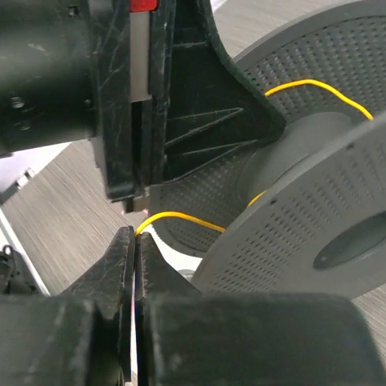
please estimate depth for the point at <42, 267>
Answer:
54.4 cm
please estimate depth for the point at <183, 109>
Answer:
14.6 cm
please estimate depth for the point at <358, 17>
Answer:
16.8 cm
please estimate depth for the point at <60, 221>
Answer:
58.1 cm
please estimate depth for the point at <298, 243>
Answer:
15.8 cm
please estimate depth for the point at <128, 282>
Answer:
8.8 cm
